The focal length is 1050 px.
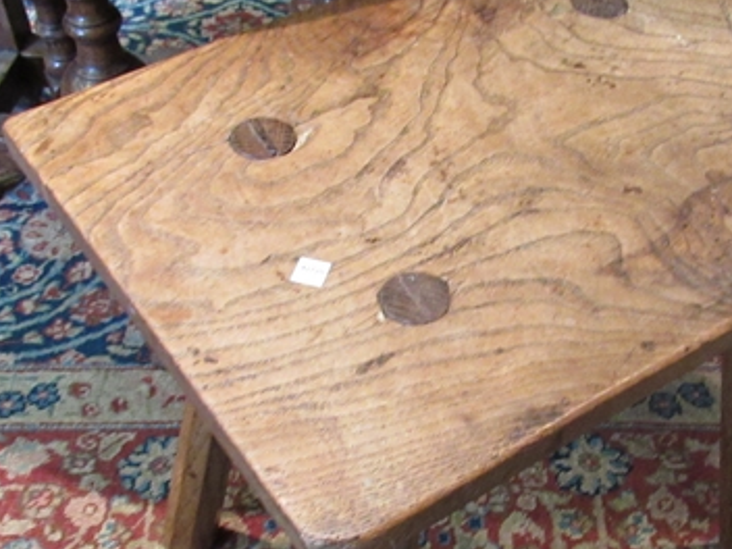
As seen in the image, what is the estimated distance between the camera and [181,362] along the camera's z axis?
2.10 ft

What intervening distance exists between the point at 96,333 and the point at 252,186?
659 mm

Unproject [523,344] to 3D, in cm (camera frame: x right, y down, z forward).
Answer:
(10, 4, 64)

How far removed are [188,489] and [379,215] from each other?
436mm

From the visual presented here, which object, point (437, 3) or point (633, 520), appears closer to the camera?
point (437, 3)

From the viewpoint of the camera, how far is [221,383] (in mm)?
627

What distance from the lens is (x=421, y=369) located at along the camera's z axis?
0.63 metres

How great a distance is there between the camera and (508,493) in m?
1.14

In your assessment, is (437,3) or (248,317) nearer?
(248,317)

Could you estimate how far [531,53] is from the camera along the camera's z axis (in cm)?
86

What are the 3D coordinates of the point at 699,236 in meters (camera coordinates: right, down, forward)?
(0.23, -0.03, 0.71)

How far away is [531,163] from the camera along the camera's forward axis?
2.50 feet

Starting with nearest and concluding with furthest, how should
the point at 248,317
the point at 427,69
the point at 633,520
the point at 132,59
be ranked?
the point at 248,317
the point at 427,69
the point at 633,520
the point at 132,59

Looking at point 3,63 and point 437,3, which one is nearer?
point 437,3

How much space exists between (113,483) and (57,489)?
6 cm

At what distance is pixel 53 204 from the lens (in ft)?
2.49

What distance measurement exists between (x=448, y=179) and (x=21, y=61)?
1.10 metres

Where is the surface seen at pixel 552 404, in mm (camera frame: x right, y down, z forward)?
(110, 77, 610)

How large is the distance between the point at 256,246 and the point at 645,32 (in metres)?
0.40

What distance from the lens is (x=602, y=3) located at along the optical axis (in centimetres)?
91

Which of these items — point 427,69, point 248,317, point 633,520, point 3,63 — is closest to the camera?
point 248,317

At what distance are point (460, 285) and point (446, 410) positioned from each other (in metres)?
0.10

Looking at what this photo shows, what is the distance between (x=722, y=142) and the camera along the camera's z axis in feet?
2.54
